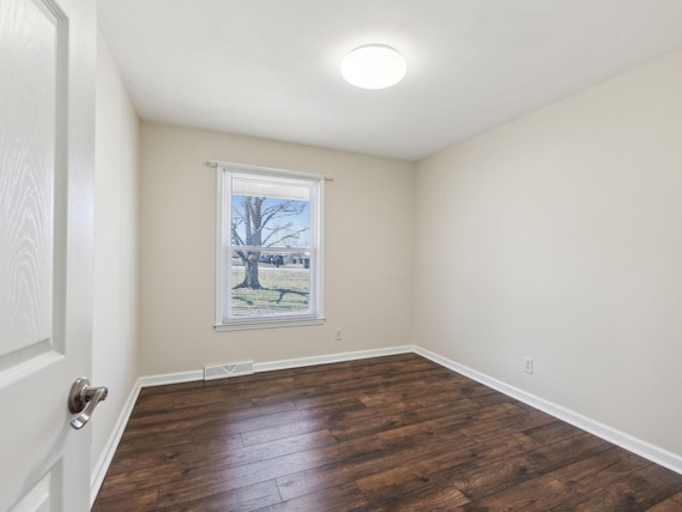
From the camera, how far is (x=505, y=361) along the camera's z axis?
115 inches

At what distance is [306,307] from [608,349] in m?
2.80

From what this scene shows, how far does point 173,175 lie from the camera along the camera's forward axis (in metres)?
3.23

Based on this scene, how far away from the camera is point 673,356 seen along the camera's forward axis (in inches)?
72.9

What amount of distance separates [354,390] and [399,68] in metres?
2.62

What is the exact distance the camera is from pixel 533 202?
270cm

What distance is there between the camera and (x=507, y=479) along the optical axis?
178cm

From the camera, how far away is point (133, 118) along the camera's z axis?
112 inches

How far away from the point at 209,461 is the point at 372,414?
117 cm

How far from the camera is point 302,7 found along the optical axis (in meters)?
1.69

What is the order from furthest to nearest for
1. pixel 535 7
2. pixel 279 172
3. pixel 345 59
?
1. pixel 279 172
2. pixel 345 59
3. pixel 535 7

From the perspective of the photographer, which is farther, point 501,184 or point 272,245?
point 272,245

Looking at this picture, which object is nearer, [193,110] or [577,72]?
[577,72]

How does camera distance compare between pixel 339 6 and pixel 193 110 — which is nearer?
pixel 339 6

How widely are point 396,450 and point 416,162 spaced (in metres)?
3.37

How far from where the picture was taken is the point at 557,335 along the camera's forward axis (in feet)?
8.17

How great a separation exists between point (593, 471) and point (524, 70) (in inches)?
100

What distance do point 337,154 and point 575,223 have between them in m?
2.54

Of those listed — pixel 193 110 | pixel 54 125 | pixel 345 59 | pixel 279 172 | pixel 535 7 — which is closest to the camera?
pixel 54 125

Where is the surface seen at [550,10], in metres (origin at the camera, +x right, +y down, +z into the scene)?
(1.09, -1.27, 1.62)

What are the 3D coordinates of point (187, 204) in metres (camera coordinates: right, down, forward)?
(-1.50, -0.51, 3.28)

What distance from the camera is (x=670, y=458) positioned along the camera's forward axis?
1.84 m

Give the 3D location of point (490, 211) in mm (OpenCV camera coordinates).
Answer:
(1483, -437, 3127)
